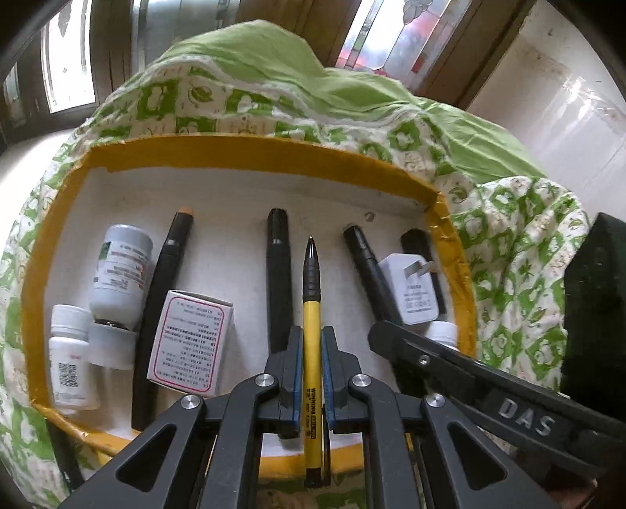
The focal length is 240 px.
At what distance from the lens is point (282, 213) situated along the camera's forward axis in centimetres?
16.3

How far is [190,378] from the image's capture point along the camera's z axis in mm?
90

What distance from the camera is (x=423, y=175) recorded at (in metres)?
0.213

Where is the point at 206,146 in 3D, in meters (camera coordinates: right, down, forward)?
(-0.071, -0.085, 0.138)

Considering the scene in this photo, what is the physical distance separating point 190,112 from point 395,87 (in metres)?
0.308

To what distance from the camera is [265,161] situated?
0.157 meters

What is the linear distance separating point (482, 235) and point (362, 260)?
14.0 cm

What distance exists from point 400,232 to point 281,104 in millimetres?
172

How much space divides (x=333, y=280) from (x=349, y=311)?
0.024 meters

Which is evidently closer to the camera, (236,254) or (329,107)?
(236,254)

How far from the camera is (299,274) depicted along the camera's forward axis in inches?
6.34

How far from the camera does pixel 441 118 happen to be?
0.308 metres

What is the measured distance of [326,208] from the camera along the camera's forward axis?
7.24 inches

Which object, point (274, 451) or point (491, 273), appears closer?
point (274, 451)

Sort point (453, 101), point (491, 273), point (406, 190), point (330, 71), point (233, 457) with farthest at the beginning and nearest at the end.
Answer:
point (453, 101) > point (330, 71) > point (491, 273) > point (406, 190) > point (233, 457)

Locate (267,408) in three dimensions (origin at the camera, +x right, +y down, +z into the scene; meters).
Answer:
(-0.014, 0.046, 0.069)

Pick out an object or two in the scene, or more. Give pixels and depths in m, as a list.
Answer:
- yellow-rimmed tray (250, 151): 0.148 m

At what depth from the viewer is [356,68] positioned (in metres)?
0.682
